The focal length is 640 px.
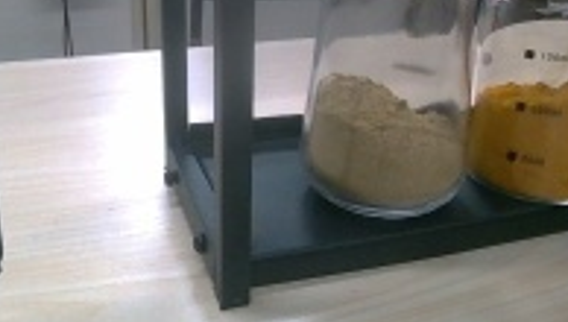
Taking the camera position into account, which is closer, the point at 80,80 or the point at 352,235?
the point at 352,235

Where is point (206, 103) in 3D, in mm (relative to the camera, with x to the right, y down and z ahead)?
(-61, -45, 494)

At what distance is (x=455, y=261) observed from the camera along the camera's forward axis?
30.7 cm

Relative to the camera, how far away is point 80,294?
270 millimetres

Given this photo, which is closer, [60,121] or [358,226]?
[358,226]

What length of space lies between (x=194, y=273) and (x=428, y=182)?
0.116 meters

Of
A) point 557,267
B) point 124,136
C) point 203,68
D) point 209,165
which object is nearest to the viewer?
point 557,267

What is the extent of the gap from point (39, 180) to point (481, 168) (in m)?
0.252

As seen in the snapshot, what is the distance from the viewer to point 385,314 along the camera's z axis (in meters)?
0.267

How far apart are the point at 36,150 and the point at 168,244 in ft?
0.520

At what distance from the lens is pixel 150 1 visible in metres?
1.622

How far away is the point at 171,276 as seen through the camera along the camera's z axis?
28.5cm

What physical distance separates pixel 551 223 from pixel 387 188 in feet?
0.301

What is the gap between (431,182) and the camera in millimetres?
307

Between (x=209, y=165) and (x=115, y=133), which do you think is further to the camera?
(x=115, y=133)

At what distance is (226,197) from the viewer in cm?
24.5

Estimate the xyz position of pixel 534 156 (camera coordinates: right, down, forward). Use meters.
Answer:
(0.124, -0.003, 0.328)

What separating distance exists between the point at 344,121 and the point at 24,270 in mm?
160

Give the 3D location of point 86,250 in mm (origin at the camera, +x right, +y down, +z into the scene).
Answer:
(-94, 42, 303)

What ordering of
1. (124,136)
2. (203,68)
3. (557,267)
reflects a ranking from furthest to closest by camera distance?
(203,68)
(124,136)
(557,267)

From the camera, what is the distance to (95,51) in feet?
5.306

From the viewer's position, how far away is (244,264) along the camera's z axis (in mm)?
260

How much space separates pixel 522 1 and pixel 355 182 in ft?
0.386
